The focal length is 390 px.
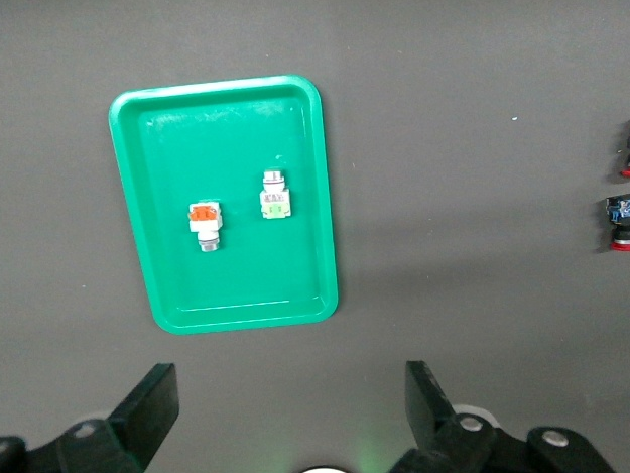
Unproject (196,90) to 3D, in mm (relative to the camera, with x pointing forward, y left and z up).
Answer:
(480, 146, 179)

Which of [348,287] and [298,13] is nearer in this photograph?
[298,13]

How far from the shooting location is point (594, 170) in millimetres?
533

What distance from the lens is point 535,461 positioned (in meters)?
0.093

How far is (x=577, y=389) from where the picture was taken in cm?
62.5

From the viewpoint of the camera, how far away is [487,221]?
0.550 m

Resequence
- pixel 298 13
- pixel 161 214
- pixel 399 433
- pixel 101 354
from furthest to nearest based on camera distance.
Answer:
pixel 399 433 → pixel 101 354 → pixel 161 214 → pixel 298 13

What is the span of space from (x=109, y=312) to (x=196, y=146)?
0.924 feet

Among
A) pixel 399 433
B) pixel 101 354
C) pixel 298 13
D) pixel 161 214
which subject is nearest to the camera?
pixel 298 13

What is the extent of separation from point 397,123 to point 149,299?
0.414m

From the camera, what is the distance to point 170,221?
542 millimetres

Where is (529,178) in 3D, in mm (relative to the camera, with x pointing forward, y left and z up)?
(534, -296, 81)

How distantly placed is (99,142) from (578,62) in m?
0.630

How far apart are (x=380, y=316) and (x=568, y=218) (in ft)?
0.991

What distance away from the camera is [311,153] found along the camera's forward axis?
1.640 ft

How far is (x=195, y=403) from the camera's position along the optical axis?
0.623m

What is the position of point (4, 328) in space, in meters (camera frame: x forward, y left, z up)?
(0.583, 0.466, -0.138)

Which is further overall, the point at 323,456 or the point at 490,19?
the point at 323,456

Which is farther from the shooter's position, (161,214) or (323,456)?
(323,456)

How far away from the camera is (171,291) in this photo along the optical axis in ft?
1.846

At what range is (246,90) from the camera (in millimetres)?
482

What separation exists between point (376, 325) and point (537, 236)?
26.6 cm
